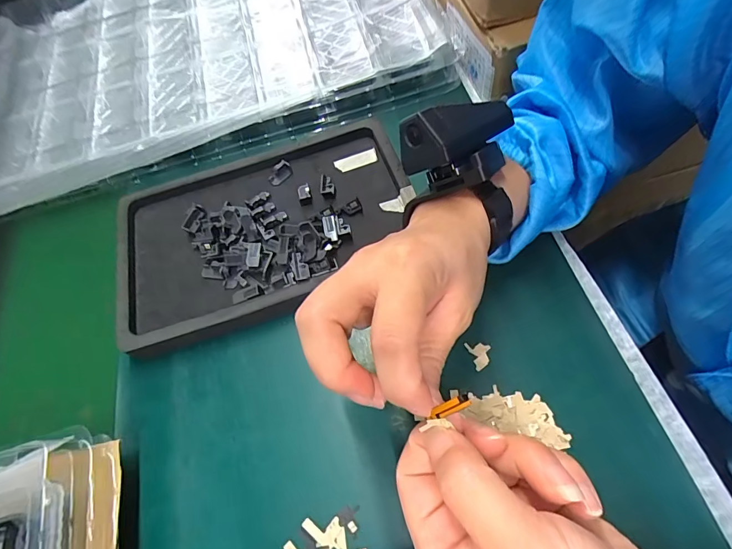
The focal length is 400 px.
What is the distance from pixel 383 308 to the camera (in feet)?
0.521

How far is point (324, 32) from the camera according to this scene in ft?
1.383

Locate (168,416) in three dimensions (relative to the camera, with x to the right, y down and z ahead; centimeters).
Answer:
(-13.9, 10.0, 27.6)

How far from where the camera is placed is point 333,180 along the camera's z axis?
349 mm

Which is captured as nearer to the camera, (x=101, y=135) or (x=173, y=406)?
(x=173, y=406)

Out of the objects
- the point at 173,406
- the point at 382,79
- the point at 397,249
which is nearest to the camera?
the point at 397,249

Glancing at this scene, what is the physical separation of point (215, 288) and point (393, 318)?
0.205 metres

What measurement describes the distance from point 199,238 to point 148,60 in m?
0.219

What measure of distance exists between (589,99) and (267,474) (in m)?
0.327

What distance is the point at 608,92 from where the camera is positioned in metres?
0.261

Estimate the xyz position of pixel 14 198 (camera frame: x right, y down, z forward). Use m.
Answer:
(-0.337, -0.072, 0.380)

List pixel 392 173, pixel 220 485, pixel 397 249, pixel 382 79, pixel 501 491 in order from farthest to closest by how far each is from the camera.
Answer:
pixel 382 79, pixel 392 173, pixel 220 485, pixel 397 249, pixel 501 491

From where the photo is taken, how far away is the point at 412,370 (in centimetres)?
15.1

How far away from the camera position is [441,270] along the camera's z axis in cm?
17.6

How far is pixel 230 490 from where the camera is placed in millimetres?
251

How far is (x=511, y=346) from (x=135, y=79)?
0.433 metres

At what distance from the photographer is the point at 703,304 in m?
0.219

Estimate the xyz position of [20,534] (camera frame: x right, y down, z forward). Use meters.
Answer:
(-0.182, 0.137, 0.205)

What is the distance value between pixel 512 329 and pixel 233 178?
270 millimetres

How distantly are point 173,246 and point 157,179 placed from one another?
10.4 centimetres

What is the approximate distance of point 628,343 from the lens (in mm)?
265

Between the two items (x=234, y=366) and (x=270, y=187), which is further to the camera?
(x=270, y=187)

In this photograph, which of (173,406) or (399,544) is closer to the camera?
(399,544)
